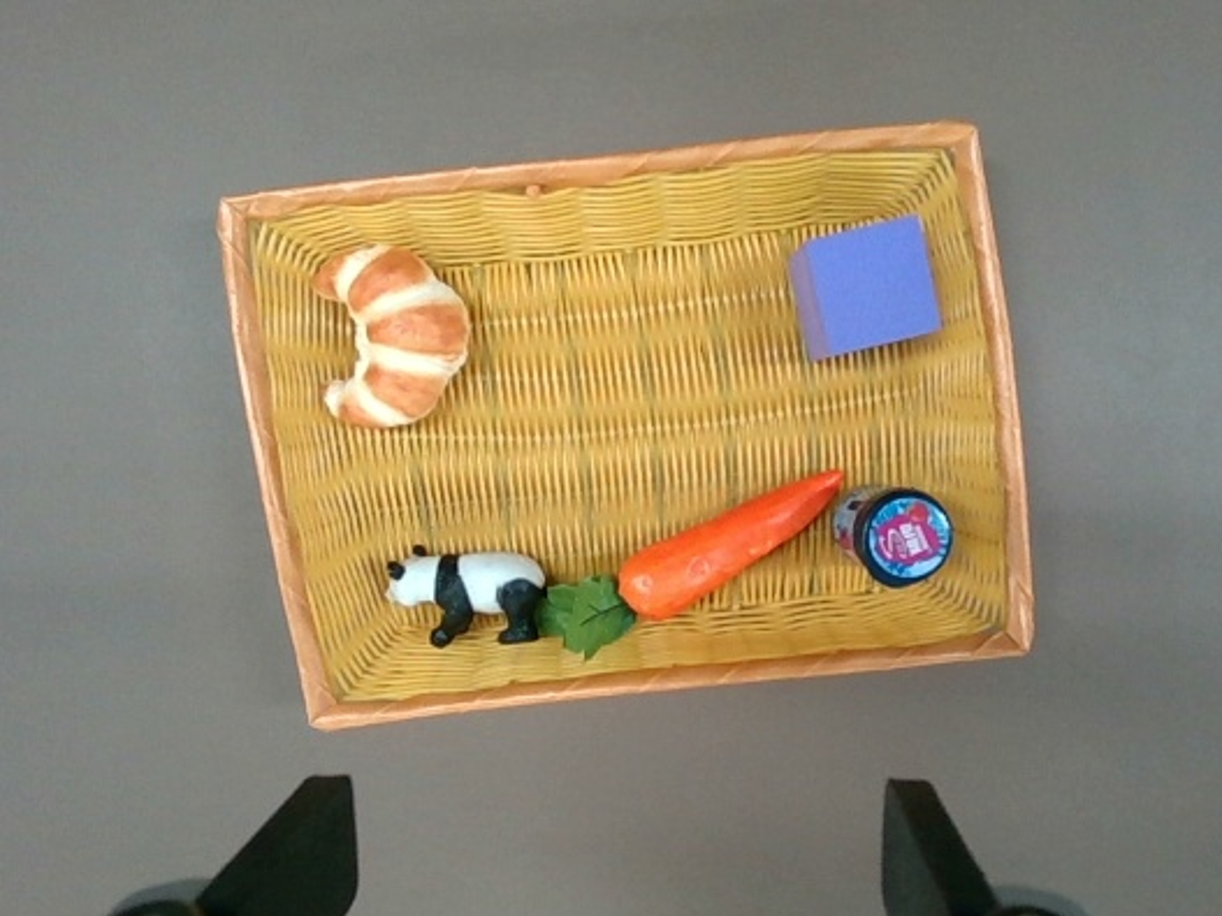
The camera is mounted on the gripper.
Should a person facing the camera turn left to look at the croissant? no
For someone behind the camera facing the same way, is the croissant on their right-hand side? no
